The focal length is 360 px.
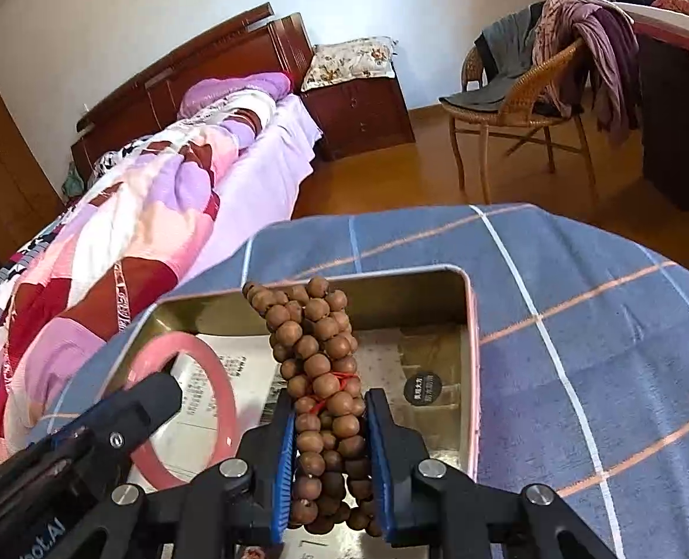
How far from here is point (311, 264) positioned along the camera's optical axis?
25.1 cm

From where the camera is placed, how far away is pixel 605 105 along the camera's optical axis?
0.65 m

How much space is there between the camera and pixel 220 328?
226 mm

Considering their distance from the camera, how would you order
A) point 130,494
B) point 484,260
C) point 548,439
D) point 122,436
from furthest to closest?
point 484,260 > point 548,439 > point 122,436 > point 130,494

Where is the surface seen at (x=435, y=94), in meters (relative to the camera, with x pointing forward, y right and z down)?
(1.996, 0.577, -1.167)

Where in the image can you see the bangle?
(208, 360)

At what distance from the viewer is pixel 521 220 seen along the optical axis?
0.697 ft

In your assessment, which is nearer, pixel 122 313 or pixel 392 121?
pixel 122 313

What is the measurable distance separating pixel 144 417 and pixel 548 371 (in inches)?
6.65

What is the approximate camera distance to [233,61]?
1757 millimetres

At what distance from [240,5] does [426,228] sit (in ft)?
7.56

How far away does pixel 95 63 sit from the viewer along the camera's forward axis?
72.55 inches

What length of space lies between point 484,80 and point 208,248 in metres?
1.14

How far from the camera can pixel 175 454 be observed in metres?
0.17

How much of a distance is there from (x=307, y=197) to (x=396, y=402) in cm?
166.3

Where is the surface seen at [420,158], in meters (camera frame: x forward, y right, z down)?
(1.701, 0.381, -0.609)

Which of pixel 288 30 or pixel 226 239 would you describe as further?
pixel 288 30

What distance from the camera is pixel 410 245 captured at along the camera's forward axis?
0.762 ft
